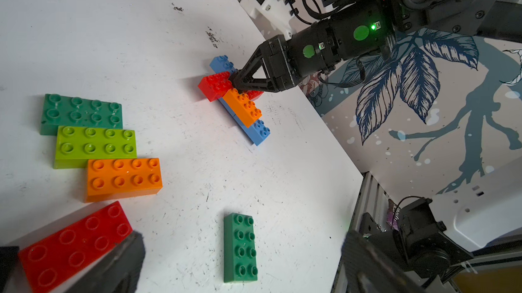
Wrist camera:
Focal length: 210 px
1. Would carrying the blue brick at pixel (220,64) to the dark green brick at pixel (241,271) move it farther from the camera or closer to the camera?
Closer
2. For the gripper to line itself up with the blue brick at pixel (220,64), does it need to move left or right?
Left
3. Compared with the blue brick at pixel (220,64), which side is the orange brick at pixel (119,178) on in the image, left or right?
Left
